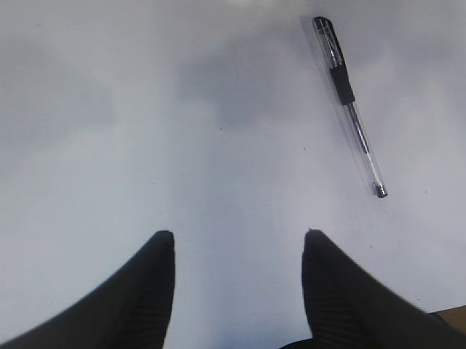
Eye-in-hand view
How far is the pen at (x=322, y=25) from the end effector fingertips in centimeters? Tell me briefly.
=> Something like 20.6 centimeters.
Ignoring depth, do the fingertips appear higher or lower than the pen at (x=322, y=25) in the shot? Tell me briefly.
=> The fingertips are lower in the shot.
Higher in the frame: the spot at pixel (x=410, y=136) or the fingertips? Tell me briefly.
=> In the frame, the spot at pixel (x=410, y=136) appears higher than the fingertips.
